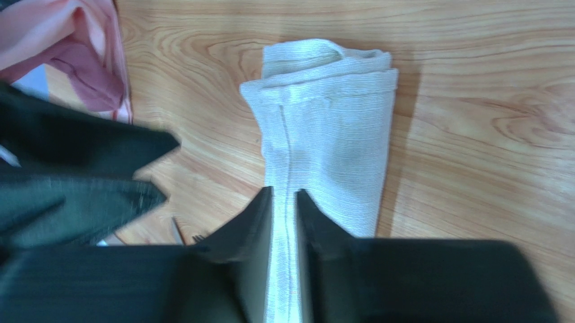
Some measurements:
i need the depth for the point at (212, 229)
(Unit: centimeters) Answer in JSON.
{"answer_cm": 29.2}

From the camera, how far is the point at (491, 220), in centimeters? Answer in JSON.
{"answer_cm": 13.9}

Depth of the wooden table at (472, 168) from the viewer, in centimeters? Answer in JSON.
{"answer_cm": 14.0}

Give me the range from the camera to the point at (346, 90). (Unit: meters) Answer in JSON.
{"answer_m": 0.151}

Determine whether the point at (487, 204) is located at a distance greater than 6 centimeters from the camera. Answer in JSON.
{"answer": true}

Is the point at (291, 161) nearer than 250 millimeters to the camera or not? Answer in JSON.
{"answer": true}

